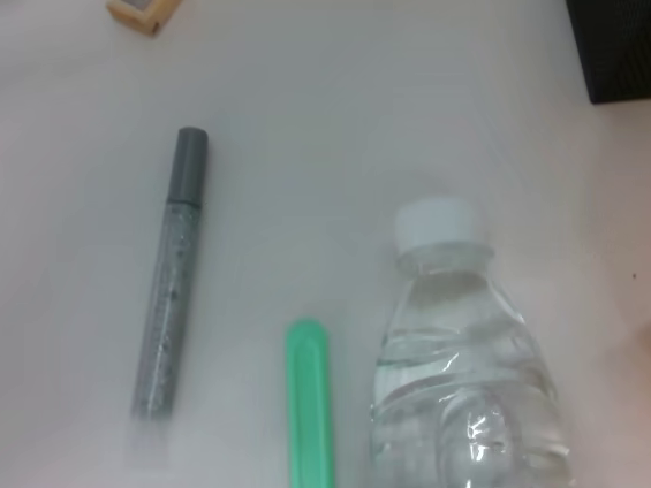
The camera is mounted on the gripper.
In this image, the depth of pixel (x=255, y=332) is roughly 26 cm.
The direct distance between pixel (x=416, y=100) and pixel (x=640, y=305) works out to 12 cm.
